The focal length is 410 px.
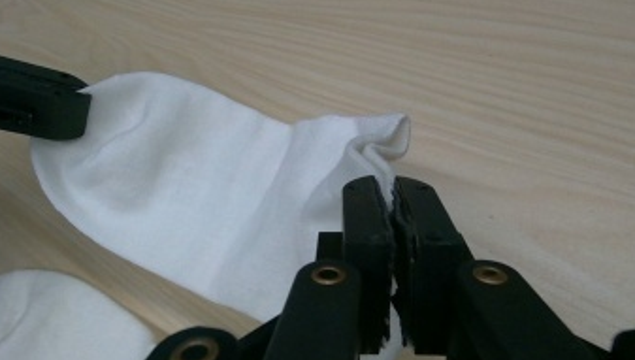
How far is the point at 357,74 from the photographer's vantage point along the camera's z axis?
0.758 feet

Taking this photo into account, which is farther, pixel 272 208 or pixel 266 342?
pixel 272 208

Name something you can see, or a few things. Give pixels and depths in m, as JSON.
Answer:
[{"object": "sock", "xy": [204, 185], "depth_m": 0.182}]

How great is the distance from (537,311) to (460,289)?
12 mm

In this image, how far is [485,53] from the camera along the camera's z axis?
0.713 feet

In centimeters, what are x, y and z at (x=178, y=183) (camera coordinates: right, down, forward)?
(-6.0, 0.2, 18.2)

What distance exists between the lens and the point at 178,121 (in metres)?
0.185

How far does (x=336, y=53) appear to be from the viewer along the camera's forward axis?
245 millimetres

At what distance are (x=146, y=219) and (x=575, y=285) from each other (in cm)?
17.3

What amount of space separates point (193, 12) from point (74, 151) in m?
0.167

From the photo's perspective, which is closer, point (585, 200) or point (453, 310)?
point (453, 310)

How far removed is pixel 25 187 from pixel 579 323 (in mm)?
283

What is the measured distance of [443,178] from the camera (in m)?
0.182

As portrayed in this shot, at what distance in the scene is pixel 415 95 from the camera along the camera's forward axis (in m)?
0.213

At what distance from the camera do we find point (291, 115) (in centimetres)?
22.5

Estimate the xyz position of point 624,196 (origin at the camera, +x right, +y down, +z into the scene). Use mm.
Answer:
(125, 7, 157)

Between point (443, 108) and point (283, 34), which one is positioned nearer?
point (443, 108)

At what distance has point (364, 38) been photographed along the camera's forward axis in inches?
9.71
